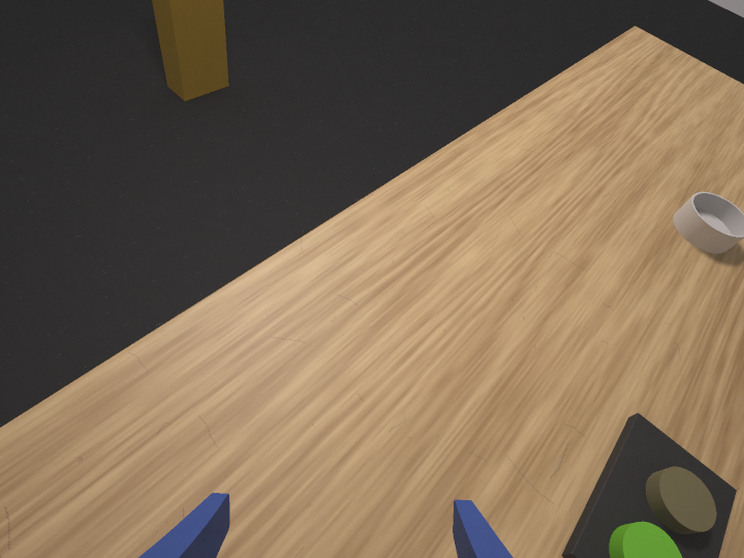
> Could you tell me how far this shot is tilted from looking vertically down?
37°
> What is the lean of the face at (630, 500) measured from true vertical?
90°
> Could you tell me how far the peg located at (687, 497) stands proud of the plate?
0.010 m
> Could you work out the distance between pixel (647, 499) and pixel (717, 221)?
0.266 m
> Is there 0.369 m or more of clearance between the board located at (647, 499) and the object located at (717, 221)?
No
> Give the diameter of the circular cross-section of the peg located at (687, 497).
0.028 m
